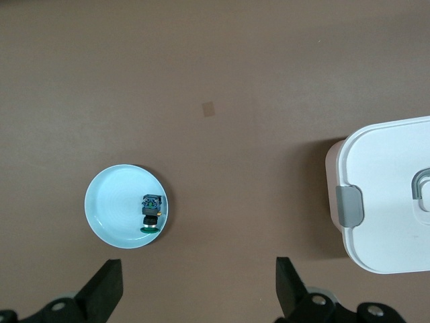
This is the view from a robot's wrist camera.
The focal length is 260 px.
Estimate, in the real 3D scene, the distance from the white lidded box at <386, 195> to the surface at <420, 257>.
Around 11.1 centimetres.
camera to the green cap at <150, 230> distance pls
Around 54.6 centimetres.
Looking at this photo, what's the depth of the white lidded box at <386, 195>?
Around 39.1 centimetres.
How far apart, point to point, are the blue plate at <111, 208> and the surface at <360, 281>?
Around 56.9 centimetres.
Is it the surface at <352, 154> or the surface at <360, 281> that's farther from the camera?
The surface at <360, 281>.
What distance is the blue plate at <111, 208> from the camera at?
Around 57.9 centimetres.
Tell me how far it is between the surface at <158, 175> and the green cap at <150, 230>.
Around 11.6 centimetres.
